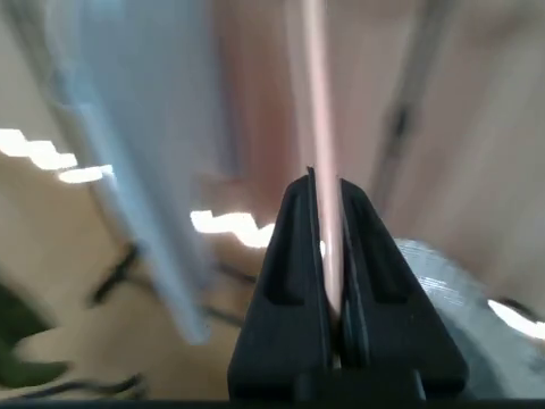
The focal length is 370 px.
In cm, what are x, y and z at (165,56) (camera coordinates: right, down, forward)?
(-21.0, -29.1, 73.7)

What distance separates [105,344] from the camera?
1.13m

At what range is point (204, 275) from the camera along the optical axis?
1.02m

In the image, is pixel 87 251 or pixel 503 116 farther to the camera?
pixel 87 251

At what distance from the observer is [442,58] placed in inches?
25.38

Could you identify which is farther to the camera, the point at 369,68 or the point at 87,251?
the point at 87,251

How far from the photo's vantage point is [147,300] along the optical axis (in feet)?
3.91

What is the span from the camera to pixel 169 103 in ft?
2.60

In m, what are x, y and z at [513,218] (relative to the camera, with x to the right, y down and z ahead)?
(0.590, 0.035, 0.865)

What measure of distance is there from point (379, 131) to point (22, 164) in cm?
140.8

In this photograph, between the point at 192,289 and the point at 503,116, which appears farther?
the point at 192,289

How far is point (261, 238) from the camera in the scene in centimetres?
128.9

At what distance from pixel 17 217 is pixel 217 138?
2.912ft

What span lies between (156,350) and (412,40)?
1.05 m

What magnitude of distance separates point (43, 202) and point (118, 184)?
0.94 m

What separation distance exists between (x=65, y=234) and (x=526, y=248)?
144.6 centimetres

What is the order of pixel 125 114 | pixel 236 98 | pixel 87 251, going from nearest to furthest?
pixel 125 114 → pixel 236 98 → pixel 87 251

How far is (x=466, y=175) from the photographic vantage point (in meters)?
0.82

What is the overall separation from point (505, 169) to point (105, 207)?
50.14 inches

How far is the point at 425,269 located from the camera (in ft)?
2.42

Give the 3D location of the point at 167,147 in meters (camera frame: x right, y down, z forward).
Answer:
(-0.224, -0.123, 0.807)

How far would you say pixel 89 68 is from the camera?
560 millimetres

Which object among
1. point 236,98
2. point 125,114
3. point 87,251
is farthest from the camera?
point 87,251
